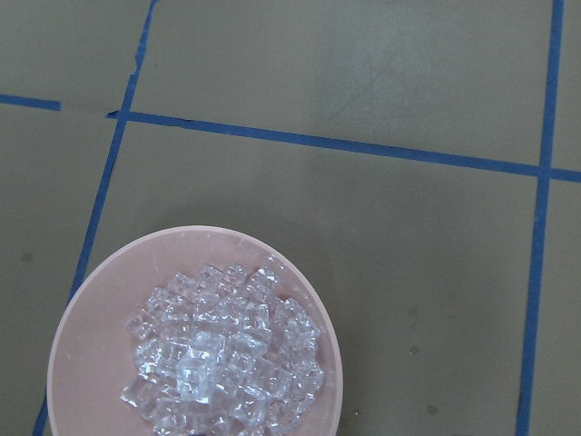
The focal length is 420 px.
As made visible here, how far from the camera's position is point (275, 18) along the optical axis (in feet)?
1.412

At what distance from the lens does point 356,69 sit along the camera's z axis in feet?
1.346

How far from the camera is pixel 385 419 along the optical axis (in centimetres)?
35.0

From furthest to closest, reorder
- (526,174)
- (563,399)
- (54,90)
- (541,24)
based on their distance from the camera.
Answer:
(54,90) > (541,24) > (526,174) > (563,399)

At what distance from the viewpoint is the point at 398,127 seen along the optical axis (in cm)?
39.5

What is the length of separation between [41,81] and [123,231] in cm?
19.6

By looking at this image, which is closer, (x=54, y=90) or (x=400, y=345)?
(x=400, y=345)

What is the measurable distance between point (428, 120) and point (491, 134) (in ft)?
0.188

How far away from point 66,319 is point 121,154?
18.6cm

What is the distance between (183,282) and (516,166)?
311 mm

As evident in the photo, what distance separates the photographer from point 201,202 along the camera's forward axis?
403 millimetres

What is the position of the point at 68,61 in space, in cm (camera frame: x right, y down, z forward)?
(-24.0, -16.7, 45.0)

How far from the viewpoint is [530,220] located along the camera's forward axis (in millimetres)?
367

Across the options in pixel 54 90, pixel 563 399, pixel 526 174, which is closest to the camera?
pixel 563 399

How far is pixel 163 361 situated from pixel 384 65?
0.332 m

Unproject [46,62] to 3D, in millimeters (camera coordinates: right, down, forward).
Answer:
(-265, -167, 453)

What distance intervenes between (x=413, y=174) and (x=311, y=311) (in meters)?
0.167

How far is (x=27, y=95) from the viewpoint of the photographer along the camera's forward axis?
0.448m

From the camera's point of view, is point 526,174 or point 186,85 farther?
point 186,85

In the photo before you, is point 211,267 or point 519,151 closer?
point 211,267

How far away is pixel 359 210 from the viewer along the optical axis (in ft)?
1.263

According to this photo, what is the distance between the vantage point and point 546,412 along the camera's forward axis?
13.33 inches

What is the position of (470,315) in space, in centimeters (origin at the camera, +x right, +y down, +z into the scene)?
(15.3, 8.5, 35.9)
